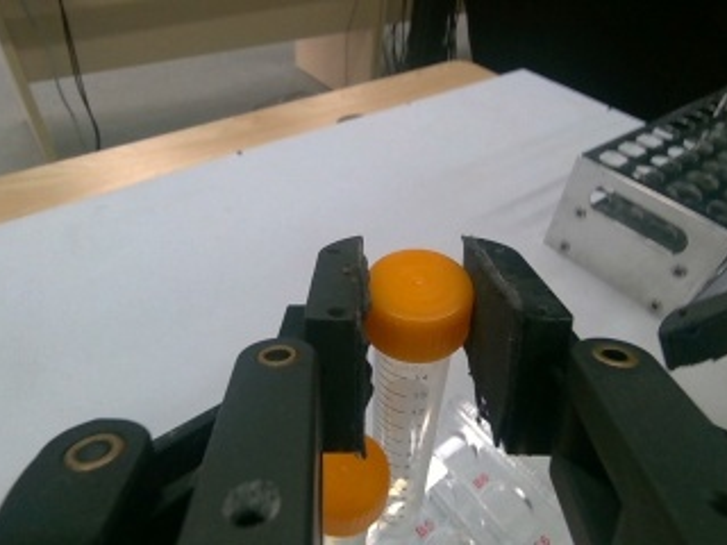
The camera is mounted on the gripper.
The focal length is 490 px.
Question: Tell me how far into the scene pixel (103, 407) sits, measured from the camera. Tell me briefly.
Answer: Approximately 24.6 centimeters.

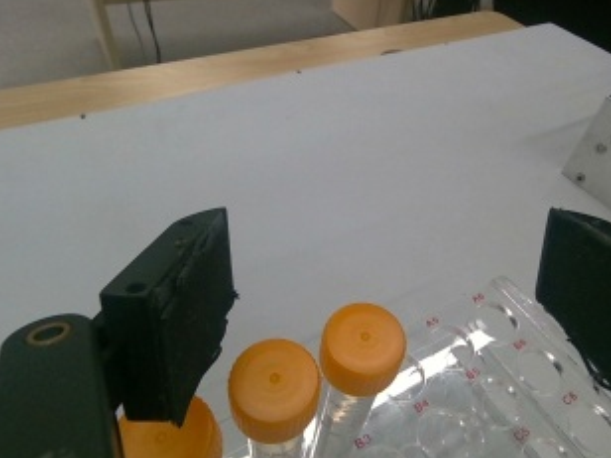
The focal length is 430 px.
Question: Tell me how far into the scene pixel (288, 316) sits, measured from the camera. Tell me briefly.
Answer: Approximately 24.7 centimeters.

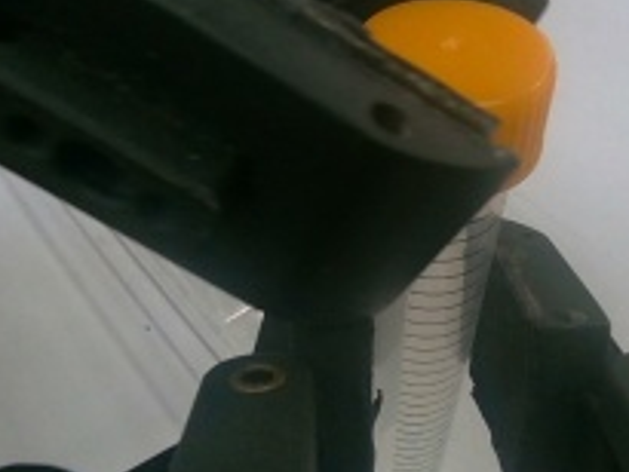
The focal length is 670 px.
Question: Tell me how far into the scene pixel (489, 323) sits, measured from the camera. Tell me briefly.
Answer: Approximately 8.9 centimeters.

